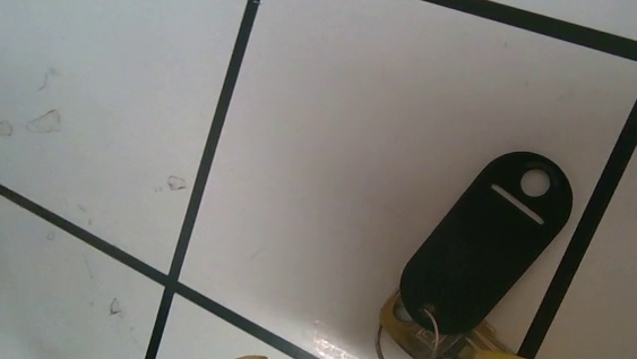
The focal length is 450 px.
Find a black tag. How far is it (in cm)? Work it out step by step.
Pixel: (485, 242)
Endpoints: (419, 323), (553, 162)
Apparent size = √((553 − 419)² + (323 − 162)²) = 209 px
Actual size ≈ 4.9 cm
Distance from the camera = focal length × actual size ÷ apparent size = 450 × 4.9 ÷ 209 = 10.6 cm
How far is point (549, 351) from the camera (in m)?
0.104
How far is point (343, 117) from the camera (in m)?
0.116
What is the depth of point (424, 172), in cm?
11.0
